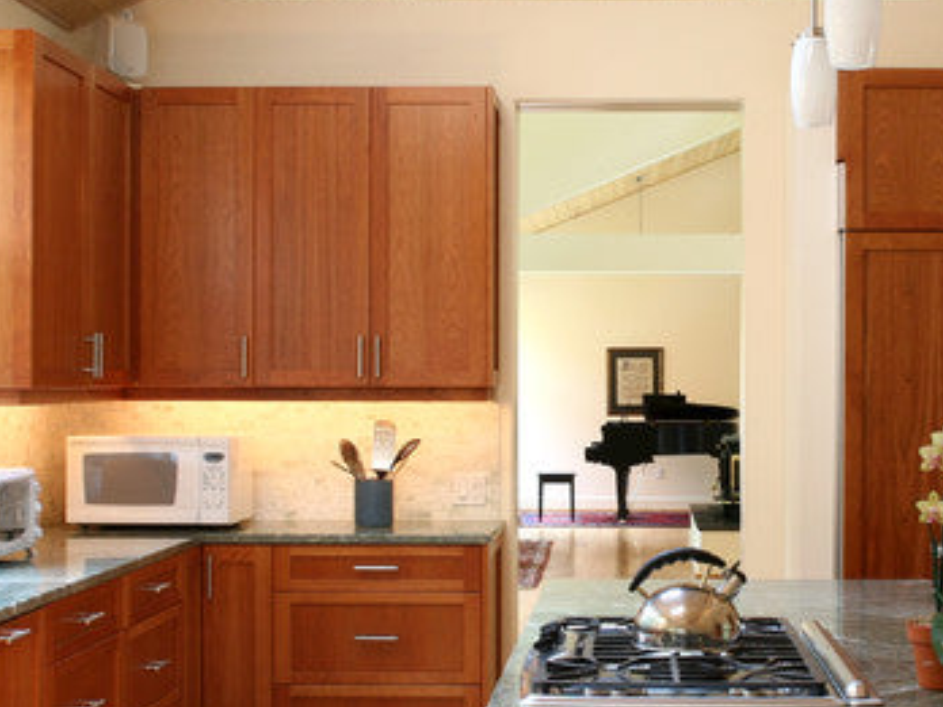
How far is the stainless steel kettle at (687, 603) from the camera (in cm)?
314.5
